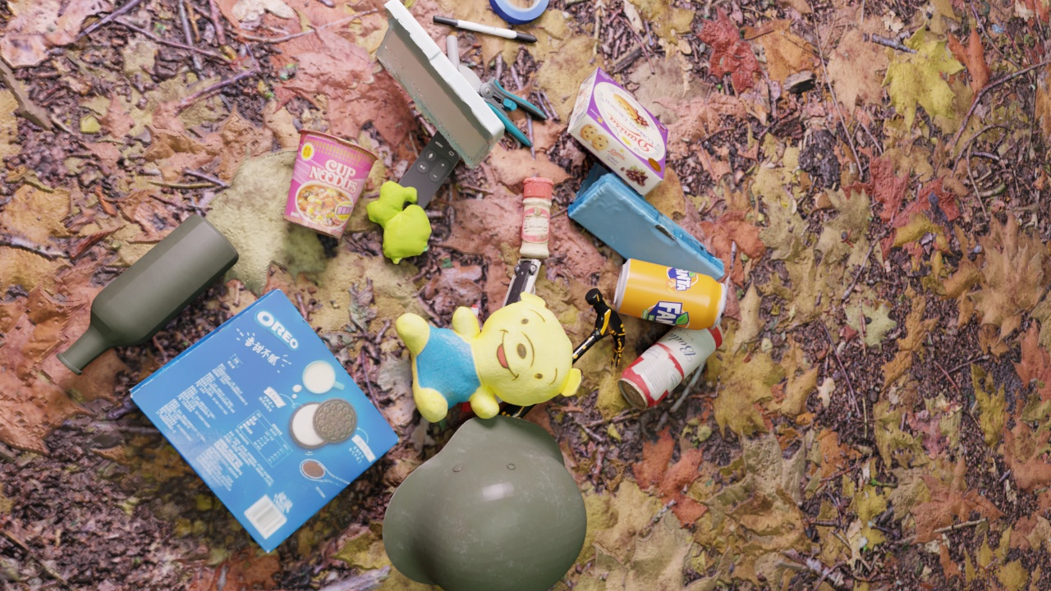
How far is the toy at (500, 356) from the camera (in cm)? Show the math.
Endpoints: (412, 374), (572, 347)
Real size ≈ 20.6 cm
Apparent size = sqrt((572 - 412)^2 + (374 - 347)^2) = 162 px
Focal length ≈ 750 px
Distance = focal length * real size / apparent size = 750 * 20.6 / 162 = 95.4 cm
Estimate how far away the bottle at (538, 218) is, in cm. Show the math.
Endpoints: (538, 177), (534, 259)
Real size ≈ 11.3 cm
Apparent size = sqrt((538 - 534)^2 + (259 - 177)^2) = 82 px
Distance = focal length * real size / apparent size = 750 * 11.3 / 82 = 103.4 cm
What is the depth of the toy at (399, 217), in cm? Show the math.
Endpoints: (386, 181), (416, 256)
Real size ≈ 10.2 cm
Apparent size = sqrt((416 - 386)^2 + (256 - 181)^2) = 81 px
Distance = focal length * real size / apparent size = 750 * 10.2 / 81 = 94.4 cm
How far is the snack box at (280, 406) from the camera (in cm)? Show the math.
Endpoints: (200, 339), (335, 496)
Real size ≈ 24.1 cm
Apparent size = sqrt((335 - 200)^2 + (496 - 339)^2) = 207 px
Distance = focal length * real size / apparent size = 750 * 24.1 / 207 = 87.3 cm
